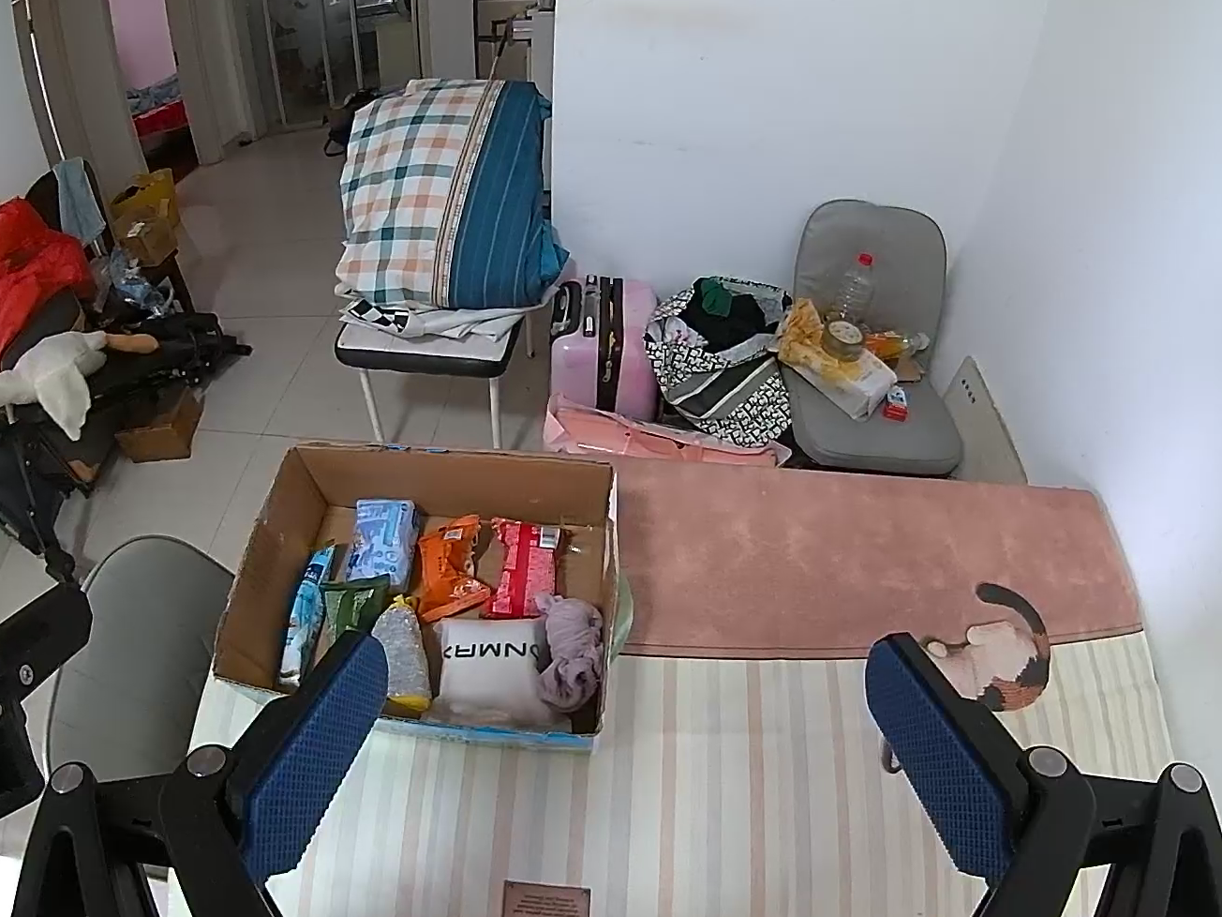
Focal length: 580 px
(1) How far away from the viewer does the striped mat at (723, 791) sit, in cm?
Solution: 43.8 cm
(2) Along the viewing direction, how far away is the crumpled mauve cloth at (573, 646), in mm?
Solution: 431 mm
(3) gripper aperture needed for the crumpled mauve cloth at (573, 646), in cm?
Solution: 4.4 cm
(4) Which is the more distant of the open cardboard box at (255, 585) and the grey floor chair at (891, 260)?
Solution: the grey floor chair
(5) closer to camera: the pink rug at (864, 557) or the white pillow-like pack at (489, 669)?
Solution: the white pillow-like pack
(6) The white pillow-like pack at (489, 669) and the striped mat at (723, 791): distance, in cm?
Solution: 22.5 cm
